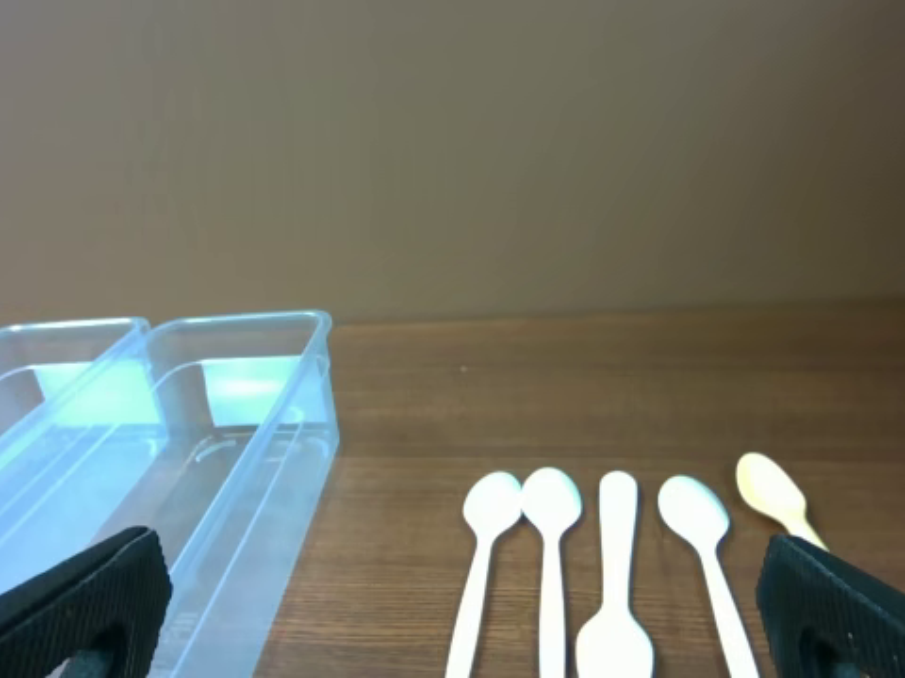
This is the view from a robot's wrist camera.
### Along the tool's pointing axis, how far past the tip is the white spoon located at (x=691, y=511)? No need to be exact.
21 centimeters

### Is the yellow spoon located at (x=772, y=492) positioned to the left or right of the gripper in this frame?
right

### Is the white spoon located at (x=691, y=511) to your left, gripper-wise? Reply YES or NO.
NO

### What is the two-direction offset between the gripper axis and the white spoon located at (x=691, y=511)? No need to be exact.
13 centimeters right, then 17 centimeters down

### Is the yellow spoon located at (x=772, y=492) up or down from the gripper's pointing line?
down

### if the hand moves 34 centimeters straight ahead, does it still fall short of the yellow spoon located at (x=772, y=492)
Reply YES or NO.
NO

